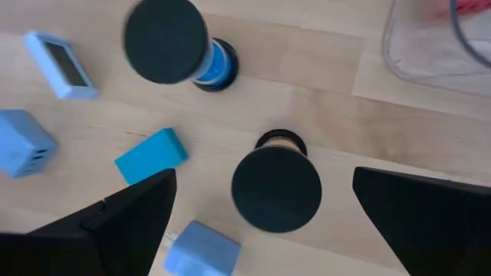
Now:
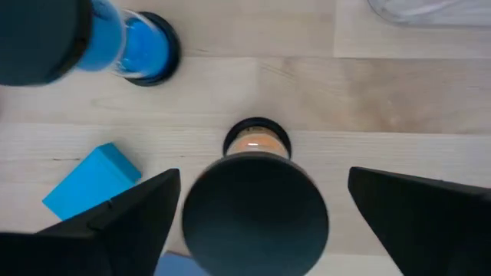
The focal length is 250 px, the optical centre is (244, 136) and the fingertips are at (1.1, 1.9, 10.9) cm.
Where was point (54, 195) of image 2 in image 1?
[123, 159]
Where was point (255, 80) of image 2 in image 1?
[288, 101]
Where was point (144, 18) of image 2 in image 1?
[219, 44]
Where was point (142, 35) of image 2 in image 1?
[216, 56]
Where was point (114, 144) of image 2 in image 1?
[173, 130]
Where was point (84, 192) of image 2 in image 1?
[146, 160]
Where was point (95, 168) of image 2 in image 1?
[157, 144]
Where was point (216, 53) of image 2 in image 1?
[264, 77]
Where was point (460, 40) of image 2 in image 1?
[453, 100]
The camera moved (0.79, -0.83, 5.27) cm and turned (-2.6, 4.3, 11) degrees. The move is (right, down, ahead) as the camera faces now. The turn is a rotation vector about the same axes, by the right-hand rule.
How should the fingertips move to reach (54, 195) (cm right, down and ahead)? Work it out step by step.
In image 1: (123, 159)
Lens distortion: small
Corrected for the turn = (123, 159) rotated by (2.6, -4.3, -11) degrees = (106, 174)
Disparity in x = 106 - 54 = 52 px
Pixels from centre = 106 - 244 = -138 px
Depth = (focal length * move right - pixels from centre * move ahead) / disparity = (250 * 0.79 - (-138) * 5.27) / 52 = (197.5 - (-727.26)) / 52 = 924.76 / 52 = 17.8 cm
Right of the camera ~ -13.7 cm
Down from the camera ~ 4.3 cm
From the fingertips = (right, down, depth) - fingertips = (-13.7, 4.3, 17.8) - (1.1, 1.9, 10.9) = (-14.8, 2.4, 6.9) cm
Would the fingertips close on that exact spot? no
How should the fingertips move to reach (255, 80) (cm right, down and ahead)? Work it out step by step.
In image 1: (288, 101)
Lens distortion: small
Corrected for the turn = (288, 101) rotated by (2.6, -4.3, -11) degrees = (261, 84)
Disparity in x = 261 - 255 = 6 px, too small to triangulate
Depth by eye ~ 16.4 cm
Right of the camera = (x - centre x) * depth / focal length = (255 - 244) * 16.4 / 250 = 0.7 cm
Down from the camera = (y - centre y) * depth / focal length = (80 - 136) * 16.4 / 250 = -3.7 cm
From the fingertips = (right, down, depth) - fingertips = (0.7, -3.7, 16.4) - (1.1, 1.9, 10.9) = (-0.4, -5.6, 5.5) cm
Would the fingertips close on that exact spot? no
